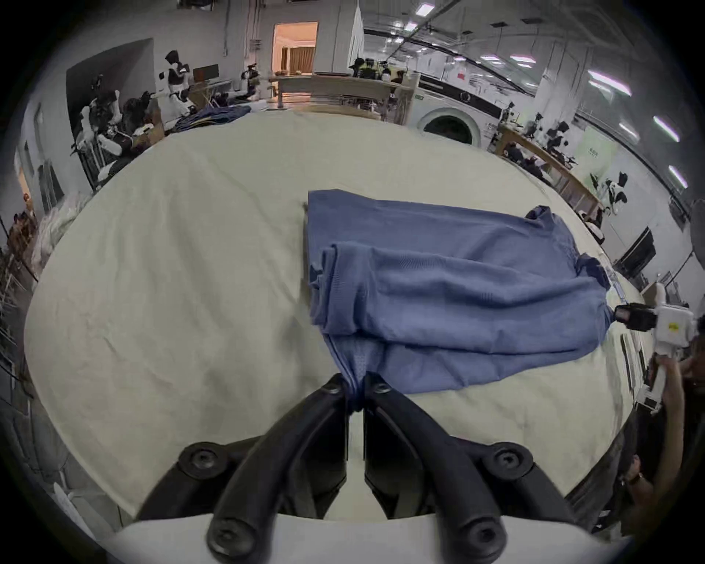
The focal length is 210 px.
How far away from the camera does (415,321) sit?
148 mm

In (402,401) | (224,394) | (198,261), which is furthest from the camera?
(198,261)

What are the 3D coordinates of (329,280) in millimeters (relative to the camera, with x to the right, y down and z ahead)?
(-15, -1, 136)

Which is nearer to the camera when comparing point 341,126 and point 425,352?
point 425,352

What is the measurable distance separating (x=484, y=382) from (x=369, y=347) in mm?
107

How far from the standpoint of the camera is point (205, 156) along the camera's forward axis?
322 millimetres

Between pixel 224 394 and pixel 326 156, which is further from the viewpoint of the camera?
pixel 326 156

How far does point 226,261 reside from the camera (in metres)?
0.186

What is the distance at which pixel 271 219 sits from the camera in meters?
0.227

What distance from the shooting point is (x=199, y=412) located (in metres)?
0.108

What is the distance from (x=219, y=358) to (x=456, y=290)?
0.655 ft

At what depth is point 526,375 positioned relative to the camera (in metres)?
0.147

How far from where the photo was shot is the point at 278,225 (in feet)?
0.730

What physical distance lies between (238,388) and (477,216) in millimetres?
354

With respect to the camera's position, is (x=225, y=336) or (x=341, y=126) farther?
(x=341, y=126)

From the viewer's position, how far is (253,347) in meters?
0.145

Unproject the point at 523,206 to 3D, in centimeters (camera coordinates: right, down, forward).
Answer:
(44.7, -19.8, 40.5)

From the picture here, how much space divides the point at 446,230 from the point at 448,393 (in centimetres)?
18.1

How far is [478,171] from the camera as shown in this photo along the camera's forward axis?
1.557ft

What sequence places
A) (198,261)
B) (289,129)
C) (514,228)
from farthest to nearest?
1. (289,129)
2. (514,228)
3. (198,261)

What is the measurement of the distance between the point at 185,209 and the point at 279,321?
0.760ft

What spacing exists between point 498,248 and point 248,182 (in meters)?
0.370

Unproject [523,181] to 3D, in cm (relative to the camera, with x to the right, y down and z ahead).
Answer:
(65.9, -38.9, 56.8)
